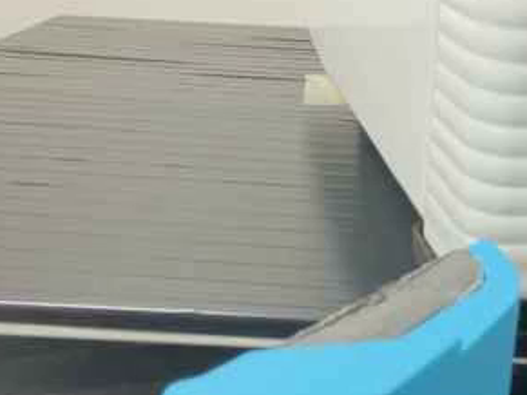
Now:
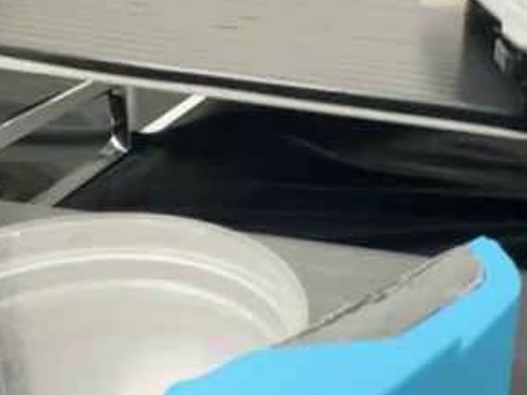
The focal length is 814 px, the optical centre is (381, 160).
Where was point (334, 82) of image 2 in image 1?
[192, 296]
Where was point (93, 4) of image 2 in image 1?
out of view
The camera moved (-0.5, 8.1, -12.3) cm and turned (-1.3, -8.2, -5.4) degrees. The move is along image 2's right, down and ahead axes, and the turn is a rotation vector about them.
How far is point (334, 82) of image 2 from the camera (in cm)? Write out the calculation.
Same point in image 1: (192, 296)
Lens distortion: small
Corrected for the turn = (192, 296) rotated by (1.3, 8.2, 5.4) degrees = (301, 262)
Shift in y = 262 - 82 = 180 px
Pixels from centre = 262 - 160 = 102 px
Depth = (focal length · move down - pixels from centre · move ahead) / shift = (814 · 8.1 - 102 · (-12.3)) / 180 = (6593.4 - (-1254.6)) / 180 = 7848 / 180 = 43.6 cm
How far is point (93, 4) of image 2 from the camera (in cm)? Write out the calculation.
Same point in image 1: out of view, so can't triangulate
Depth by eye ≈ 59.7 cm
